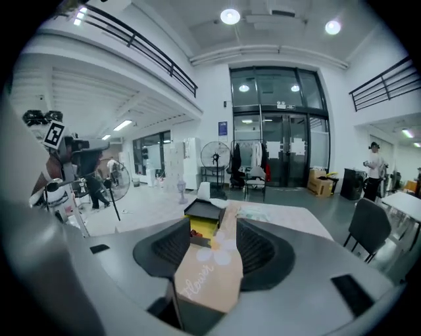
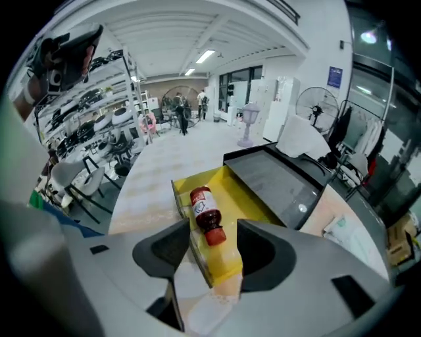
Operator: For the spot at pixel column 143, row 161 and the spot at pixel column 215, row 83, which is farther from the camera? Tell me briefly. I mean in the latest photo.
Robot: The spot at pixel column 215, row 83 is the more distant one.
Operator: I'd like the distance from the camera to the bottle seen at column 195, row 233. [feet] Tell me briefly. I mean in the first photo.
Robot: Close to 1.3 feet.
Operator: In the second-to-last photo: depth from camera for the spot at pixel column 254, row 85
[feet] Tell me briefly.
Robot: 9.5 feet from the camera.
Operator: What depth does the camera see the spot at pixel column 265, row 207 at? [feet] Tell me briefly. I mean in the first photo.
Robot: It's about 2.0 feet away.
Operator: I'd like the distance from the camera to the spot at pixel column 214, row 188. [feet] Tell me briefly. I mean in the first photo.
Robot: 9.9 feet, roughly.
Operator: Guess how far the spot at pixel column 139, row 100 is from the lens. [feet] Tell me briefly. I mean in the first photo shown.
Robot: Estimated at 5.6 feet.
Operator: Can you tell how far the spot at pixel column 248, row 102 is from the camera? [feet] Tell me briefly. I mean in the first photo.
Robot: Looks like 10.1 feet.
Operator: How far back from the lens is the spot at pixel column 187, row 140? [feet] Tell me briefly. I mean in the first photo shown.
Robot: Around 10.6 feet.
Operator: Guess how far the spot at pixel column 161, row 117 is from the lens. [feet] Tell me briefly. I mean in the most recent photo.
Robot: The depth is 10.8 feet.
